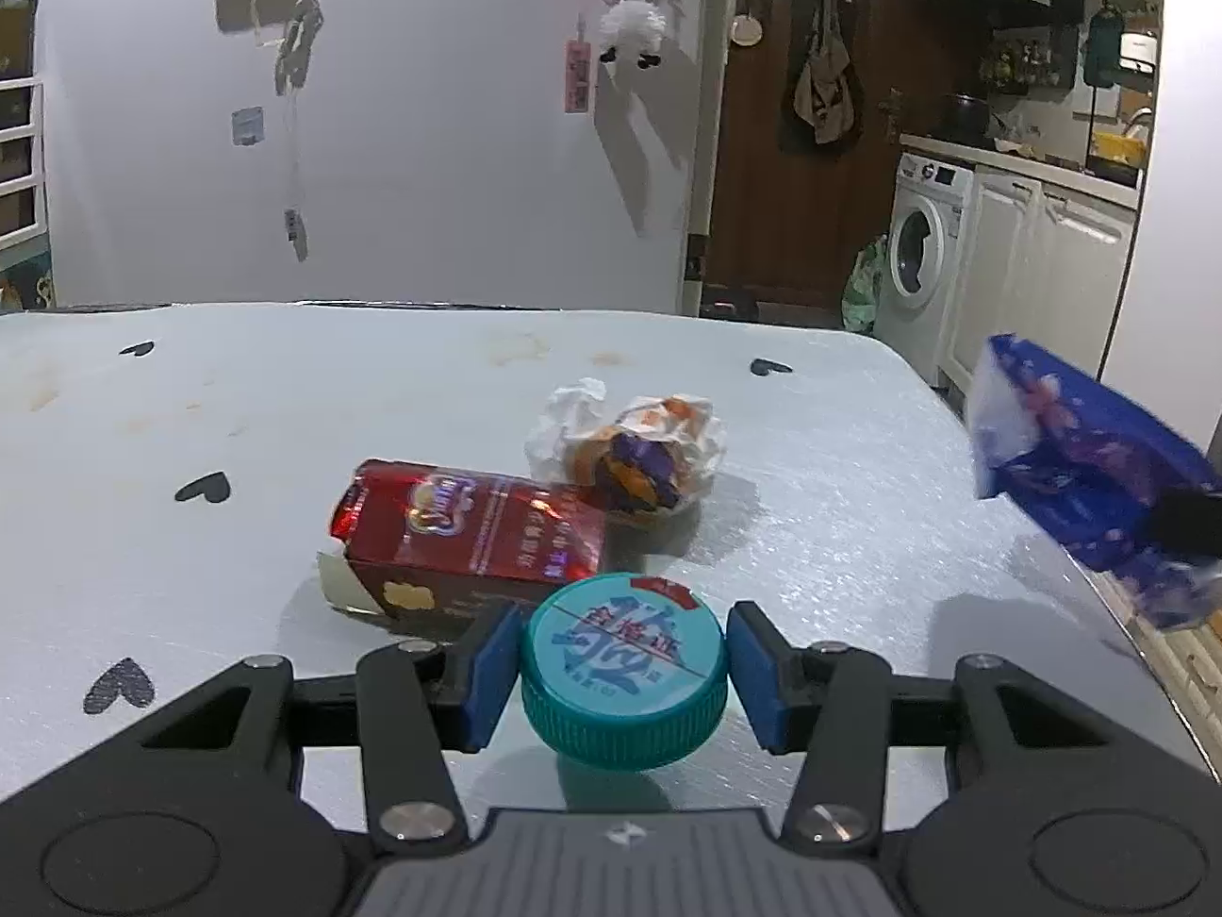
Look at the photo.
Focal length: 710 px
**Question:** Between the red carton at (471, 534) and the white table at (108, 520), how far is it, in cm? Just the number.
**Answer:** 17

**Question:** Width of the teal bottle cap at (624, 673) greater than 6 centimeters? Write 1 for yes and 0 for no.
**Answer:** 0

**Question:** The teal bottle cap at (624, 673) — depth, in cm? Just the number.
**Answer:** 13

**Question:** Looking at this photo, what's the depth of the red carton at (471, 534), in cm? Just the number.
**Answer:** 21

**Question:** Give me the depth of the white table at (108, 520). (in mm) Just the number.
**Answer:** 237

